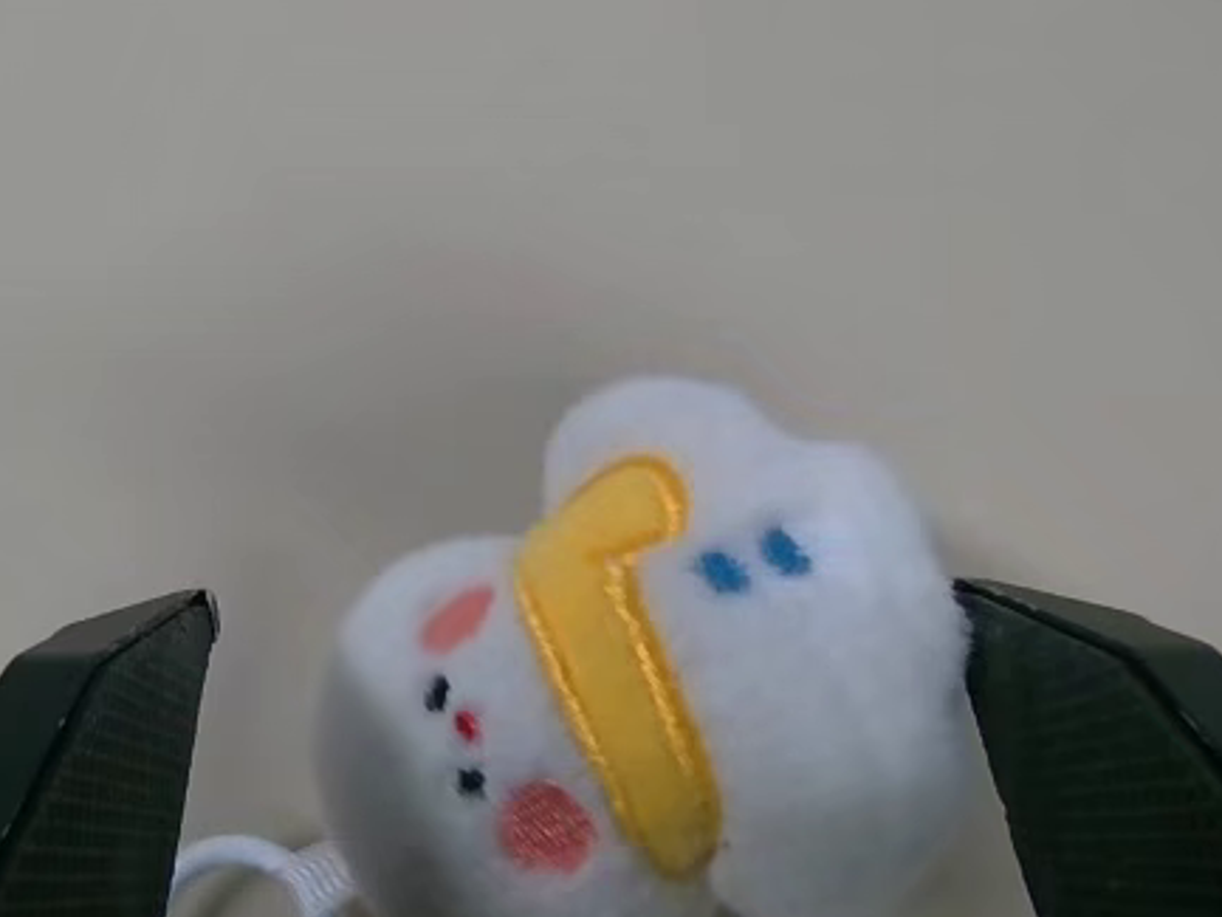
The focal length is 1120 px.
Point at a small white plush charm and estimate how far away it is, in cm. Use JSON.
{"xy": [650, 687], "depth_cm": 9.0}
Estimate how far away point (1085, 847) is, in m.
0.079
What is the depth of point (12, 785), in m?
0.066
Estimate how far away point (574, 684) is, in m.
0.092
